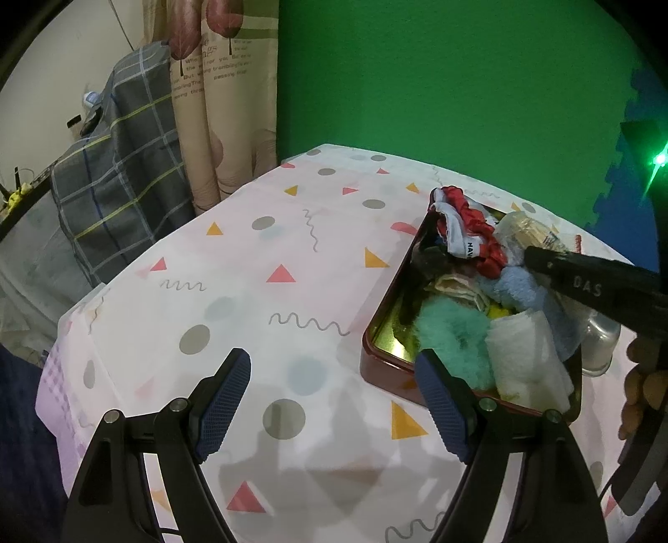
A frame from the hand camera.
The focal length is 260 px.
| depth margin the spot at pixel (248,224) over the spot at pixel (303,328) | 109 mm |
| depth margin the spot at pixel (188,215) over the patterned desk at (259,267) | 407 mm |
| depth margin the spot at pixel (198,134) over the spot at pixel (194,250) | 80 mm |
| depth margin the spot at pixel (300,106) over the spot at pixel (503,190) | 130 mm |
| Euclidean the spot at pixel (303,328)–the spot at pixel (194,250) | 186 mm |
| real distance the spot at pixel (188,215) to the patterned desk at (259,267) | 573 mm |
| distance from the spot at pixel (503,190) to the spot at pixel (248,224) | 458 mm |
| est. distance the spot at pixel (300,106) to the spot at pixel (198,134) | 280 mm |
